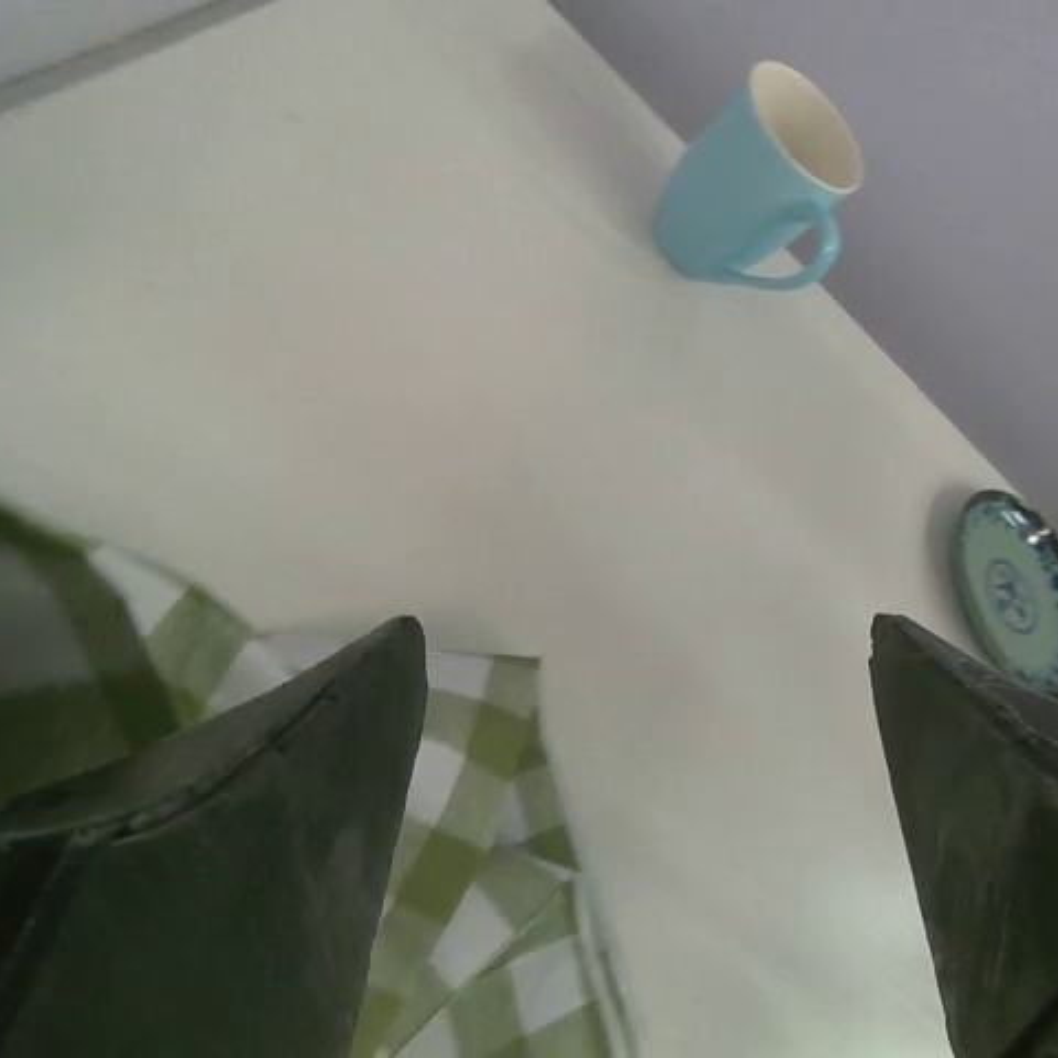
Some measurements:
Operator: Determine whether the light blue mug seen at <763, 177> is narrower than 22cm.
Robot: Yep.
